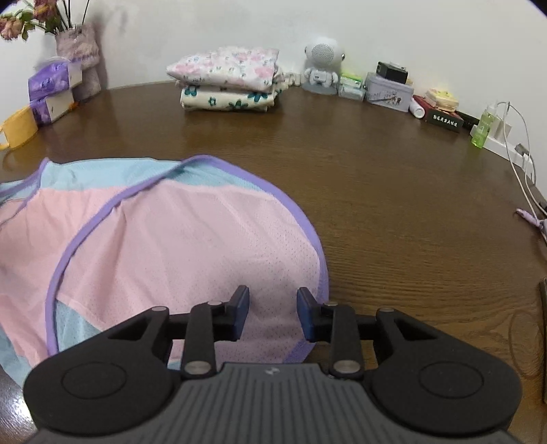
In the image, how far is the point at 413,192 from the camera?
26.7 centimetres

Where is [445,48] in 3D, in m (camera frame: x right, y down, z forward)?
(0.422, -0.449, 0.392)

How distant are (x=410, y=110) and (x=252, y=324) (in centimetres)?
57.0

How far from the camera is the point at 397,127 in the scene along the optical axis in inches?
15.87

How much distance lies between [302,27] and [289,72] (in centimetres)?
12.3

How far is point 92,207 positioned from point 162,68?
54.6cm

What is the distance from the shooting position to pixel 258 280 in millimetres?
178

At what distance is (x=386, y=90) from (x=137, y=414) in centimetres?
61.0

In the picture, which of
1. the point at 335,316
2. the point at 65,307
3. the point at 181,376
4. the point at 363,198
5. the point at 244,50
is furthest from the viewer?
the point at 244,50

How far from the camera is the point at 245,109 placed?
1.242ft

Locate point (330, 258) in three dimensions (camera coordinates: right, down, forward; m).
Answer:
(0.045, 0.021, 0.198)

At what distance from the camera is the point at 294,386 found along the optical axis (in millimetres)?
50

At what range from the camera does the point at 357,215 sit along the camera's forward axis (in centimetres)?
23.3

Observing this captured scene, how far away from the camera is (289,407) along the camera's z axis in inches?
1.71

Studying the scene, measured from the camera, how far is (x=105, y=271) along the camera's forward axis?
0.17 m

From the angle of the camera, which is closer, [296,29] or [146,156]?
[146,156]

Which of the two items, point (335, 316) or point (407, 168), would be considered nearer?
point (335, 316)

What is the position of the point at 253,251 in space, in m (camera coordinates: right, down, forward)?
(-0.016, 0.015, 0.194)

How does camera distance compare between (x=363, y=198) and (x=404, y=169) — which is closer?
(x=363, y=198)

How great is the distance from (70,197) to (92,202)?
1.70 inches

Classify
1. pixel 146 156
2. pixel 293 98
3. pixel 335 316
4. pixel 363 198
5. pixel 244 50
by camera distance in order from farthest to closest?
pixel 293 98
pixel 244 50
pixel 146 156
pixel 363 198
pixel 335 316

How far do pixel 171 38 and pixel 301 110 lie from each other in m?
0.43

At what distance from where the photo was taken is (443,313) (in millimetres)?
165
